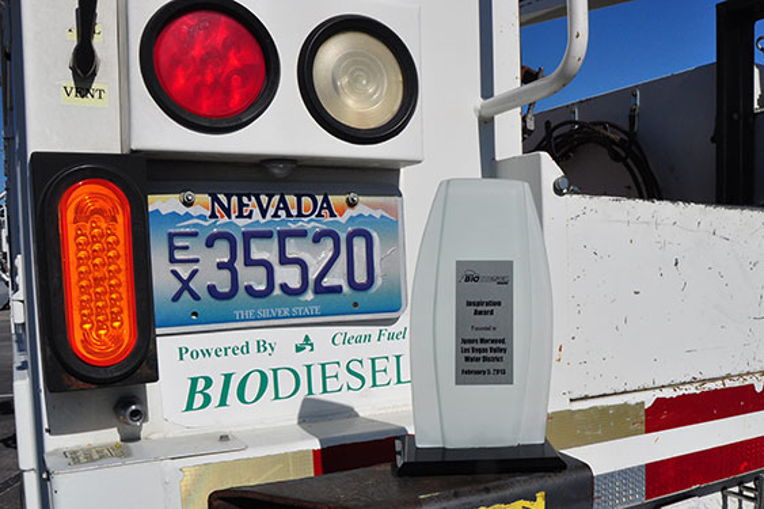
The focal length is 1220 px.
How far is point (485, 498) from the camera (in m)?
1.22
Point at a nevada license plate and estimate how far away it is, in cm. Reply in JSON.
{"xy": [273, 258], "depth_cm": 142.0}
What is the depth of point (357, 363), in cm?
150.7
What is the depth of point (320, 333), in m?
1.48
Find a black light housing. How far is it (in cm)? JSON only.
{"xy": [54, 272], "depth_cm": 127.3}
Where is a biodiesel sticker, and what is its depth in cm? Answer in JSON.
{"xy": [282, 373], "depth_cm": 145.6}
